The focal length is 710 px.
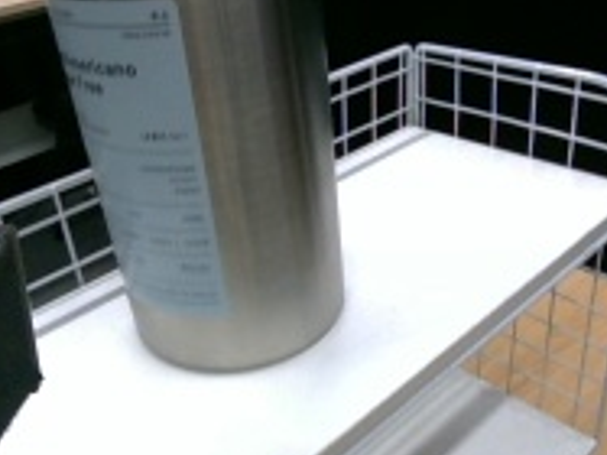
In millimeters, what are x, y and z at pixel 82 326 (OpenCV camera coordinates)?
(-92, 42, 297)

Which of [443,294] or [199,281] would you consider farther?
[443,294]

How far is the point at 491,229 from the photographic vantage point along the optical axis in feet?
1.093

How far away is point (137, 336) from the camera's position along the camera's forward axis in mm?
288

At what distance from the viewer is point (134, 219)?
23.5 centimetres

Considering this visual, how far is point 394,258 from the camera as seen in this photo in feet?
1.045

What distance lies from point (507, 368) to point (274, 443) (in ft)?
1.140

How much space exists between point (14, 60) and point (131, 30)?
215.5 cm

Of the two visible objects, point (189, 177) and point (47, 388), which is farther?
point (47, 388)

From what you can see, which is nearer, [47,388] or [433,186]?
[47,388]

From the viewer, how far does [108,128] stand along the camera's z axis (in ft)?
0.724

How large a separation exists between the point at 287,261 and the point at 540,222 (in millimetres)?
150

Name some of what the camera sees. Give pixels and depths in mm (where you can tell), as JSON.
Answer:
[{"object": "wire rack", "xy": [550, 95]}, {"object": "steel tumbler", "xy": [196, 121], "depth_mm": 213}]

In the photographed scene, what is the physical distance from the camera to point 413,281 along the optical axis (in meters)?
0.302

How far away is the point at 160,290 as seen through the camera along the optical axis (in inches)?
9.75

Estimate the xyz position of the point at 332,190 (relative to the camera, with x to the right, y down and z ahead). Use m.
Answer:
(0.011, -0.013, 0.258)

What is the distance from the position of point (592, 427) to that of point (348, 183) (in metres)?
0.255

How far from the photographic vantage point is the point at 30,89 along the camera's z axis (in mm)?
2212
